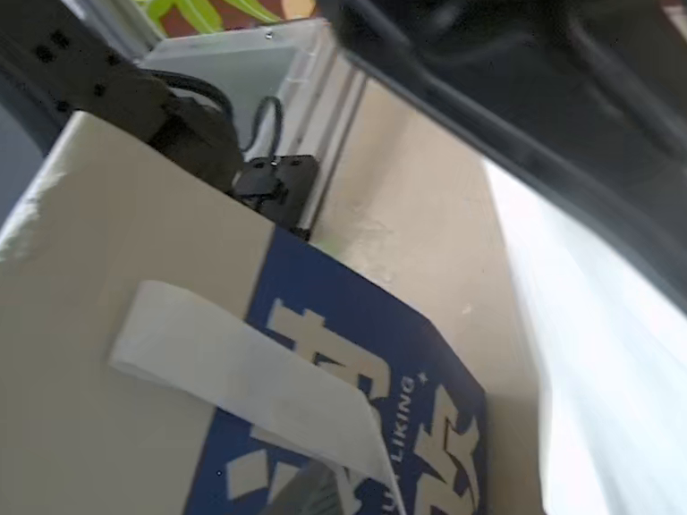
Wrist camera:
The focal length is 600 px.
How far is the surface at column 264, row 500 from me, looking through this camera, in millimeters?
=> 236 millimeters
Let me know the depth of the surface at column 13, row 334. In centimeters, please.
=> 19.6 centimeters
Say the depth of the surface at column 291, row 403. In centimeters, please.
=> 24.1 centimeters
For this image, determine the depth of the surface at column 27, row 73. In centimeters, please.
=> 36.9 centimeters
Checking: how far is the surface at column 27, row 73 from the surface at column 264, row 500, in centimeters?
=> 25.2 centimeters
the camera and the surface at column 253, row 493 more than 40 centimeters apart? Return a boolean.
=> false
